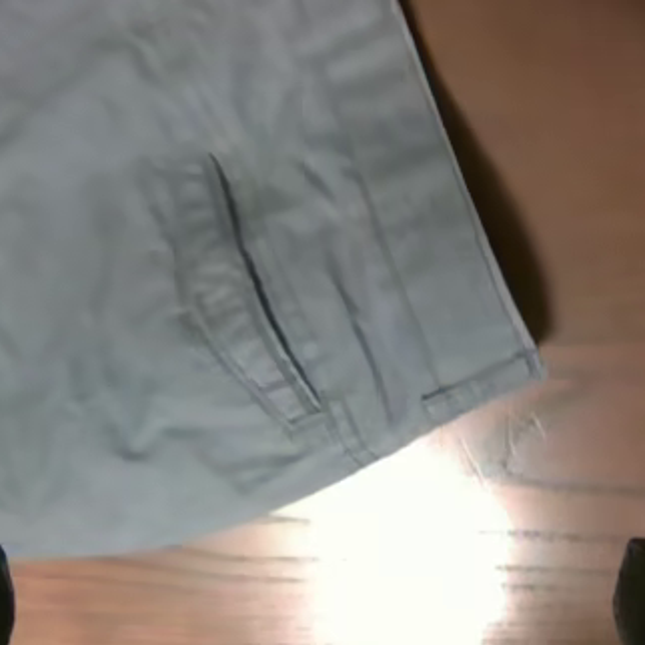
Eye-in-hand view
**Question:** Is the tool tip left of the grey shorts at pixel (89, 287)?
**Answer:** No

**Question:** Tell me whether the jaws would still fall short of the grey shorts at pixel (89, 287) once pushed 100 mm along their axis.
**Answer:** Yes

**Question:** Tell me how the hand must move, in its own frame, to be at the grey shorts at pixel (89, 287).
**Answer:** Left by 112 mm, down by 33 mm and forward by 240 mm

